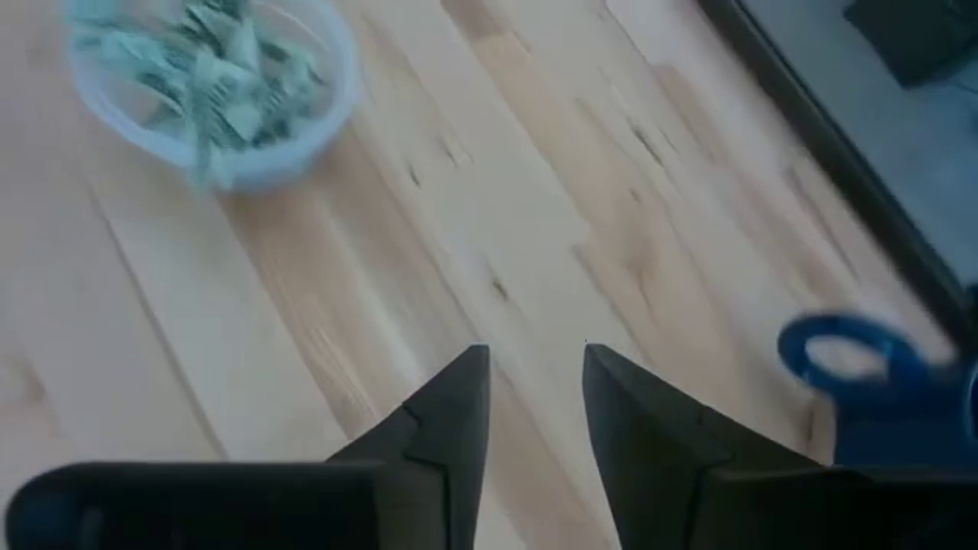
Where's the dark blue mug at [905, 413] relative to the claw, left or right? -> From what I can see, right.
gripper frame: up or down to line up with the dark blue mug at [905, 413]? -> It's down in the gripper's frame.
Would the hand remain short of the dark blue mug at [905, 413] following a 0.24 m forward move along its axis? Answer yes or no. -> No.
